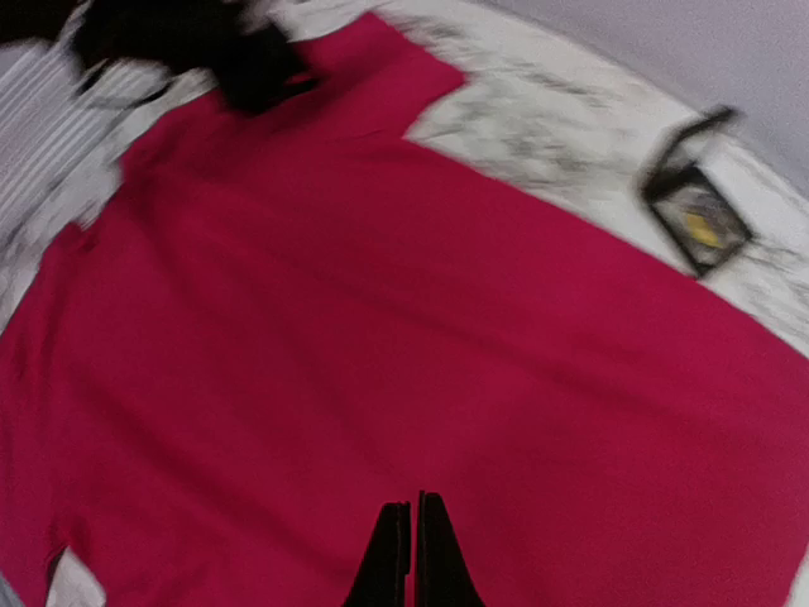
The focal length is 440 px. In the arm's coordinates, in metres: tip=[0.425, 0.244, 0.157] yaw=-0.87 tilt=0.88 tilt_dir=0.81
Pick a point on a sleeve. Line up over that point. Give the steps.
Sleeve: at (383, 79)
Going straight down, the gripper lands at: (430, 500)
Offset right in the image ≈ -0.026 m
Offset up in the image ≈ 0.338 m
Image right, in the arm's axes = (cos(yaw), sin(yaw)) = (cos(-0.87), sin(-0.87)) = (0.645, -0.764)
Image up, in the arm's axes = (-sin(yaw), cos(yaw)) = (0.764, 0.645)
Move = offset right × image right + offset up × image up = -0.026 × (0.645, -0.764) + 0.338 × (0.764, 0.645) = (0.241, 0.238) m
Goal = tip + move = (0.425, 0.244) + (0.241, 0.238) = (0.666, 0.482) m
Length of the move = √(0.241² + 0.238²) = 0.339 m
Lined up before moving (within 0.02 m)? 0.339 ≥ 0.02, so no
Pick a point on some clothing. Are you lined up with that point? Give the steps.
Clothing: at (312, 323)
Going straight down, the gripper lands at: (430, 500)
Offset right in the image ≈ -0.072 m
Offset up in the image ≈ 0.109 m
Image right, in the arm's axes = (cos(yaw), sin(yaw)) = (cos(-0.87), sin(-0.87)) = (0.645, -0.764)
Image up, in the arm's axes = (-sin(yaw), cos(yaw)) = (0.764, 0.645)
Move = offset right × image right + offset up × image up = -0.072 × (0.645, -0.764) + 0.109 × (0.764, 0.645) = (0.037, 0.125) m
Goal = tip + move = (0.425, 0.244) + (0.037, 0.125) = (0.462, 0.369) m
Length of the move = √(0.037² + 0.125²) = 0.130 m
Lined up (within 0.02 m)? 0.130 ≥ 0.02, so no
